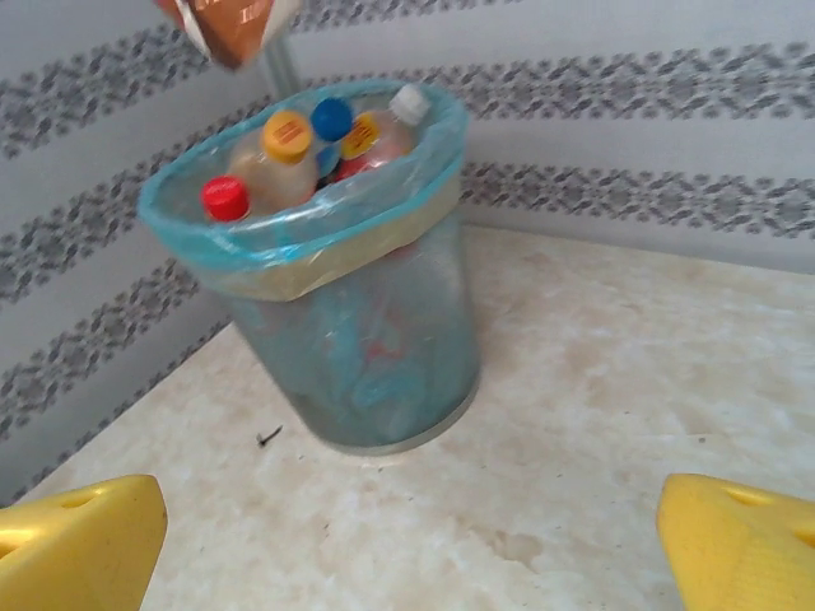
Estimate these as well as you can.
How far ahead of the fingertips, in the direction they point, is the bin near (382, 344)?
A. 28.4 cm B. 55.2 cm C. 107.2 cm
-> A
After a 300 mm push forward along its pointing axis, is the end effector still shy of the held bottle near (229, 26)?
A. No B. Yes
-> A
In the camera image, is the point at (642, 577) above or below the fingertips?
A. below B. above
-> A
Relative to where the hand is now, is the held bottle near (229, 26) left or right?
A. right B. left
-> B
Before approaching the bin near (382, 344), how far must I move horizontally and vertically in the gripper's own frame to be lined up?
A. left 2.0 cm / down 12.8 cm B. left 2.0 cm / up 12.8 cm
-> A
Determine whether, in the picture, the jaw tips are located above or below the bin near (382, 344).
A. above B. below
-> B
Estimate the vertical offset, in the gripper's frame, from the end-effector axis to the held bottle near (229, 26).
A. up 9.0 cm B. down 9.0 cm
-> A
